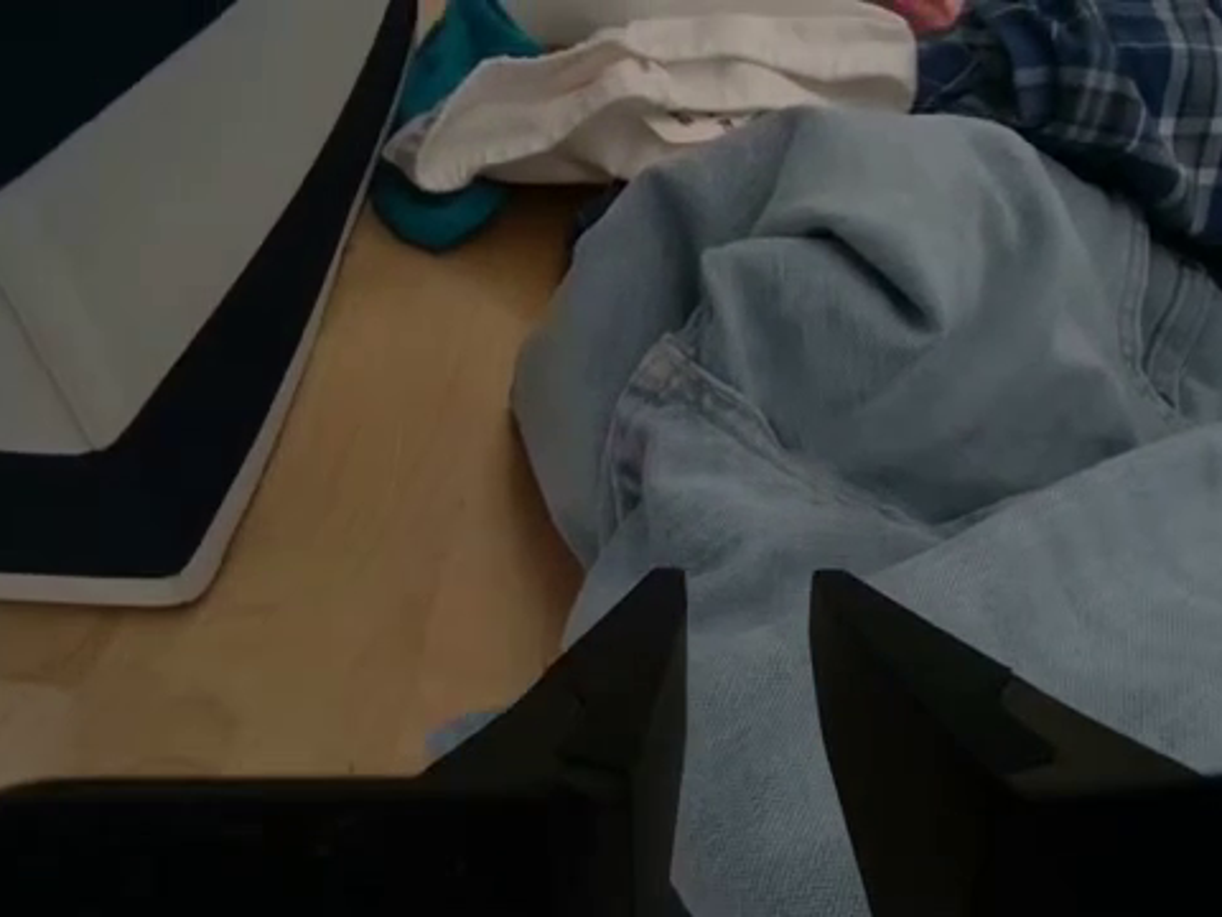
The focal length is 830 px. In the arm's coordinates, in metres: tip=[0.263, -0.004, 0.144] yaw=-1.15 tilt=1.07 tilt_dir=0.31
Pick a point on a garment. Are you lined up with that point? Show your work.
Garment: pixel (1210, 105)
Spot straight below the gripper: (607, 889)
Gap right in the image ≈ 0.192 m
Gap up in the image ≈ 0.237 m
Image right, in the arm's axes = (cos(yaw), sin(yaw)) = (cos(-1.15), sin(-1.15)) = (0.408, -0.913)
Image up, in the arm's axes = (-sin(yaw), cos(yaw)) = (0.913, 0.408)
Move = gap right · image right + gap up · image up = 0.192 · (0.408, -0.913) + 0.237 · (0.913, 0.408) = (0.295, -0.079) m
Target = tip + move = (0.263, -0.004) + (0.295, -0.079) = (0.558, -0.083) m
Distance to move = √(0.295² + (-0.079)²) = 0.305 m
Lined up (within 0.02 m)? 0.305 ≥ 0.02, so no
